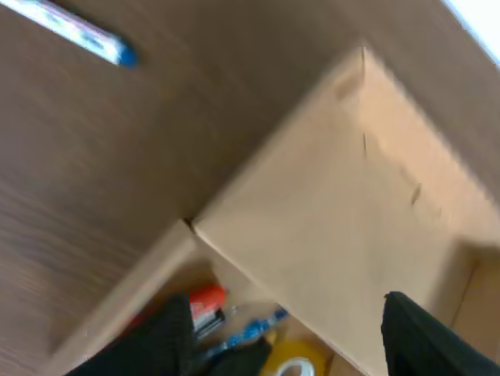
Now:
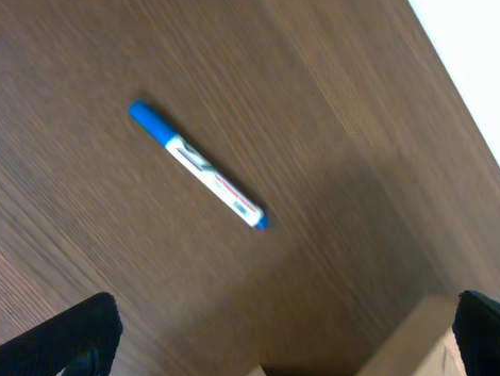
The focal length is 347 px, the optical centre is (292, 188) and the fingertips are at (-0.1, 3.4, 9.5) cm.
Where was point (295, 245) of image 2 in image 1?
[181, 81]
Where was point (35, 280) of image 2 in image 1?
out of view
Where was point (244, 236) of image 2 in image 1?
[110, 76]
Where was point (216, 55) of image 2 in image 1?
out of view
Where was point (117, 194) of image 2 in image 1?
out of view
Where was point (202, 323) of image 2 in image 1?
[96, 183]
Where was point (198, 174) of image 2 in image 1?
[19, 8]
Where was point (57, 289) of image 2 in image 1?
out of view
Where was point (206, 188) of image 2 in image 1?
[40, 25]
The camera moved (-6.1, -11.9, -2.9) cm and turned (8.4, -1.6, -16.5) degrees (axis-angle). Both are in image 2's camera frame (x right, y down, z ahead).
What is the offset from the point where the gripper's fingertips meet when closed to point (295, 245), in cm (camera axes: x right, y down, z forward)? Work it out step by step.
Same point in image 1: (181, 81)
Lens distortion: small
Without the rotation = (181, 81) rotated by (-8.4, 1.6, 16.5) degrees = (222, 110)
Shift in y = 110 - 245 = -135 px
Pixels from centre = 110 - 188 = -78 px
Depth = (focal length * move down - pixels from centre * move ahead) / shift = (347 * (-11.9) - (-78) * (-2.9)) / (-135) = (-4129.3 - 226.2) / (-135) = -4355.5 / (-135) = 32.3 cm
Right of the camera = (x - centre x) * depth / focal length = (295 - 292) * 32.3 / 347 = 0.3 cm
Down from the camera = (y - centre y) * depth / focal length = (245 - 188) * 32.3 / 347 = 5.3 cm
Offset = (right, down, depth) - fingertips = (0.3, 5.3, 32.3) - (-0.1, 3.4, 9.5) = (0.4, 1.9, 22.8) cm
Between the fingers? no
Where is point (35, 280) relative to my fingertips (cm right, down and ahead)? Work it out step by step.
Same point in image 1: out of view, so can't triangulate
Estimated depth: about 24.7 cm
Right of the camera: about -18.5 cm
Down from the camera: about 6.7 cm
Offset = (right, down, depth) - fingertips = (-18.5, 6.7, 24.7) - (-0.1, 3.4, 9.5) = (-18.4, 3.3, 15.2) cm
Between the fingers? no
